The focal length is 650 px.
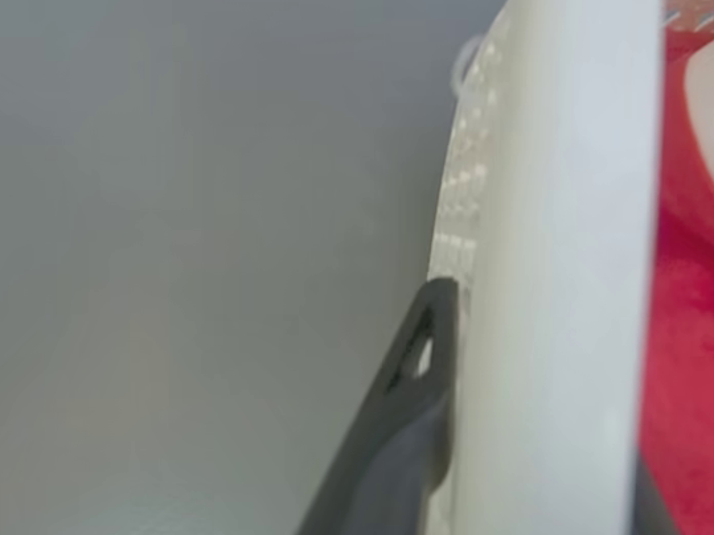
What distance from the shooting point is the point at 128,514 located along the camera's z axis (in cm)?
32.4

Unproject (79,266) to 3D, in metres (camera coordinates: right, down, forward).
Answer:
(-0.127, -0.001, 0.324)

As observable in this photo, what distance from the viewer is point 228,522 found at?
323 millimetres

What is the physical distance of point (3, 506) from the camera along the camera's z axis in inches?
12.65

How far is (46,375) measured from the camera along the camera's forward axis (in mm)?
323

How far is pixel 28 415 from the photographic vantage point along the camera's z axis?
323mm

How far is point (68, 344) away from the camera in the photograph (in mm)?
324

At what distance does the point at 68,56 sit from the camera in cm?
32.4

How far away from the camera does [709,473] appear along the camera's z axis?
0.419 feet

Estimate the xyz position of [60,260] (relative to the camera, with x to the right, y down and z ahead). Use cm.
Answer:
(-13.6, -0.3, 32.5)

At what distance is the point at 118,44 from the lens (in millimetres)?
326
